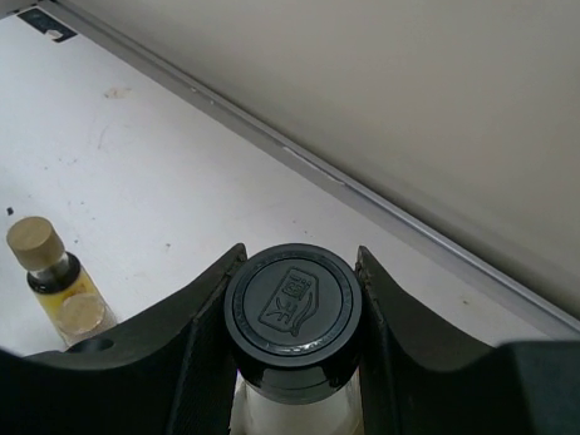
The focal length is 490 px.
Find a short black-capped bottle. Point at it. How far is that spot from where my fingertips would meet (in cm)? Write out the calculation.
Where the fingertips would meet: pixel (300, 257), depth ≈ 14.9 cm
Short black-capped bottle: pixel (294, 305), depth ≈ 10.6 cm
Ahead = object depth - fingertip depth = 10.6 - 14.9 = -4.3 cm
Right of the fingertips ≈ 0.0 cm
Down from the fingertips ≈ 0.6 cm
Distance = √(ahead² + right² + down²) = √((-4.3)² + 0.0² + 0.6²) = 4.3 cm
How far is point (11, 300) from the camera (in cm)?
45.1
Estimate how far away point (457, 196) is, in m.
0.522
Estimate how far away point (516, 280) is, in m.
0.539
